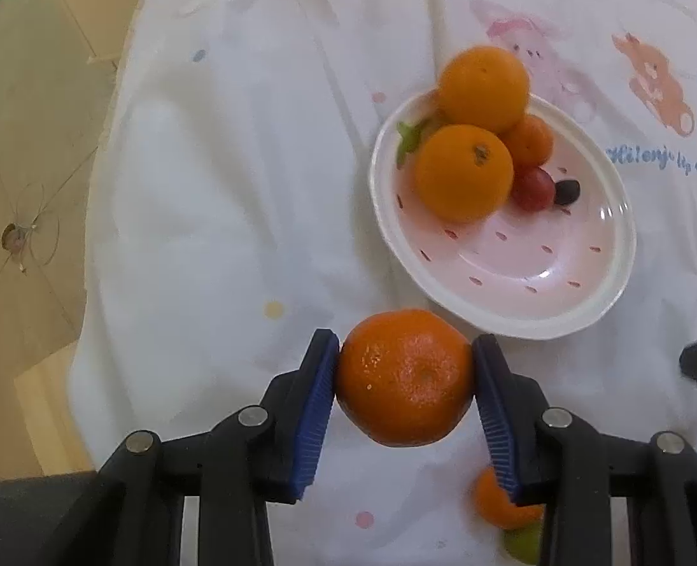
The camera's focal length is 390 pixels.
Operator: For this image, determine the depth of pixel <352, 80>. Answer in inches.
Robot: 10.1
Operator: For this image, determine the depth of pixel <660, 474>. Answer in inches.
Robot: 2.0
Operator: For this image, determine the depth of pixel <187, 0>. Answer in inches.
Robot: 10.0
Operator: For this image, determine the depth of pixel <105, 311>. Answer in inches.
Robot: 8.4
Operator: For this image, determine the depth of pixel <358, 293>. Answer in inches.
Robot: 9.0
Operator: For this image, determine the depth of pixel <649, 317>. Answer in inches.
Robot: 9.1
